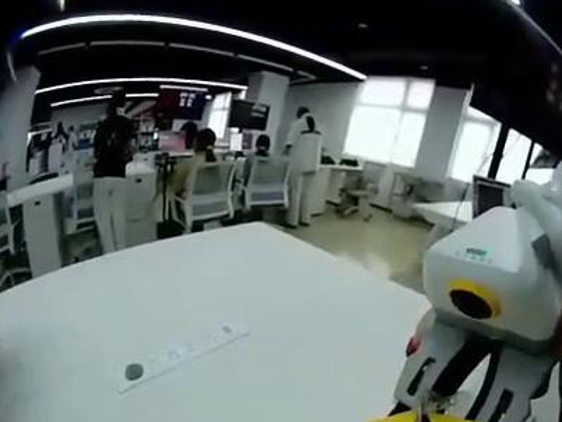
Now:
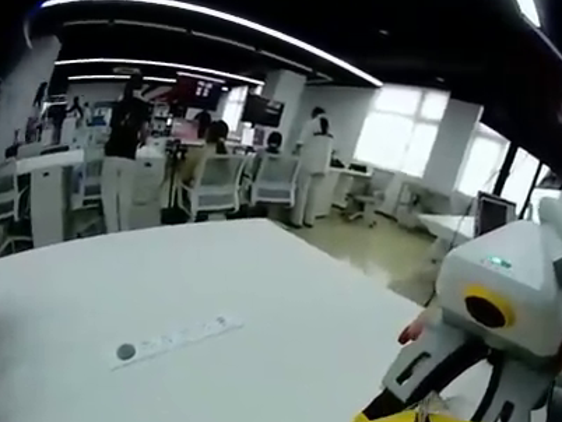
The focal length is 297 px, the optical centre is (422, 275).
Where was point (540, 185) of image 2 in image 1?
[533, 164]
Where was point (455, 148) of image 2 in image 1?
[444, 135]
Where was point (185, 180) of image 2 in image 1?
[177, 192]
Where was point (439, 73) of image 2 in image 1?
[423, 62]
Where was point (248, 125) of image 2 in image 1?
[235, 130]
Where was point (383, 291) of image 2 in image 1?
[385, 283]
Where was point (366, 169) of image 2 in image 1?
[358, 163]
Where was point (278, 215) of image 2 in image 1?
[274, 217]
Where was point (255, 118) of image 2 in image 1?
[241, 122]
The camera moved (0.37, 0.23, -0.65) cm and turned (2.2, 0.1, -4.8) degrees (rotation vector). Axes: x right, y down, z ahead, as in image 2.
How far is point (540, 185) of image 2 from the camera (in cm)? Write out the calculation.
Same point in image 1: (533, 164)
Lens distortion: too large to triangulate
Estimated depth ≈ 166.7 cm
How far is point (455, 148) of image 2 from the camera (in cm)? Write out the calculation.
Same point in image 1: (444, 135)
Lens distortion: too large to triangulate
Estimated depth ≈ 475.9 cm
